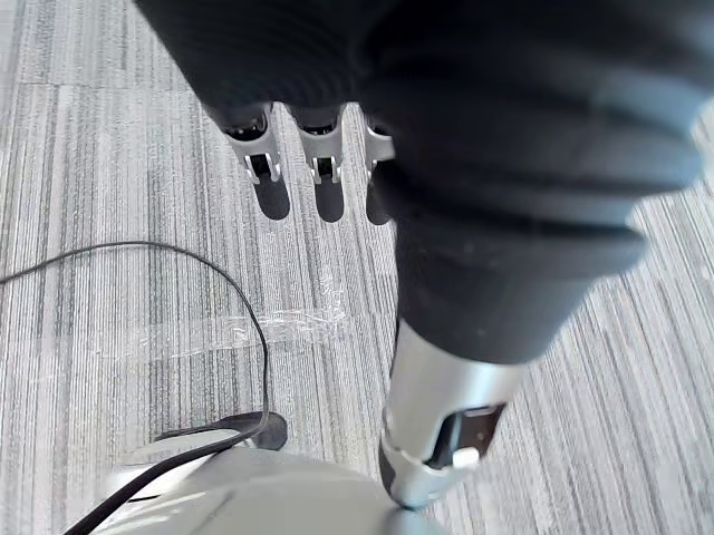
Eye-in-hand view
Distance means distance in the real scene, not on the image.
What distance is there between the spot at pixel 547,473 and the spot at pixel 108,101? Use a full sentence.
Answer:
Taking depth into account, the spot at pixel 547,473 and the spot at pixel 108,101 are 107.1 cm apart.
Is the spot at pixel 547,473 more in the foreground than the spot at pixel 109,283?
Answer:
No.
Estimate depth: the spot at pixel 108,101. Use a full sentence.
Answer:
The depth of the spot at pixel 108,101 is 60.3 cm.
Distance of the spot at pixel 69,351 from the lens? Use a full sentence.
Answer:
The scene depth at the spot at pixel 69,351 is 49.3 cm.
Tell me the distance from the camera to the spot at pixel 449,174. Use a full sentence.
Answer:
The distance from the camera to the spot at pixel 449,174 is 4.7 cm.
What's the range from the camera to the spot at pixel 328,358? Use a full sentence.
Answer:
From the lens, the spot at pixel 328,358 is about 59.3 cm away.
